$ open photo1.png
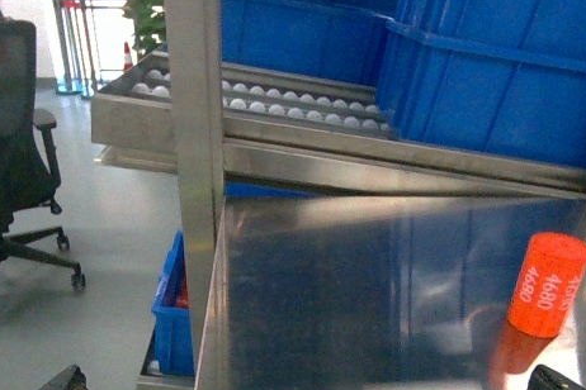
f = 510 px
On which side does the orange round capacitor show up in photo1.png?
Right.

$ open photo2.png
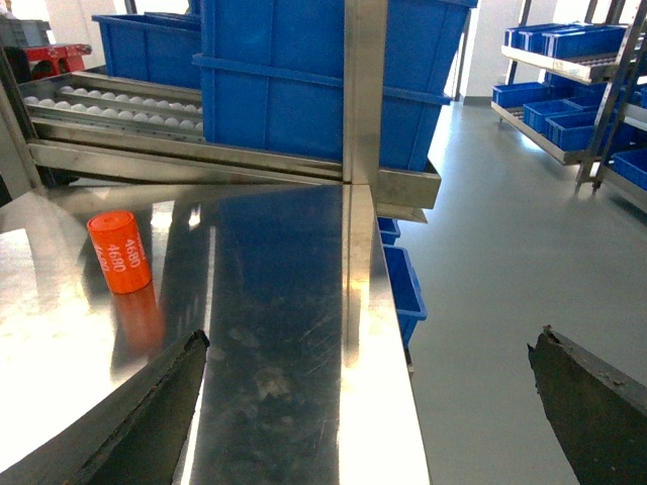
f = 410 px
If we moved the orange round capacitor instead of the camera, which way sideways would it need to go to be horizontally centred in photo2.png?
Right.

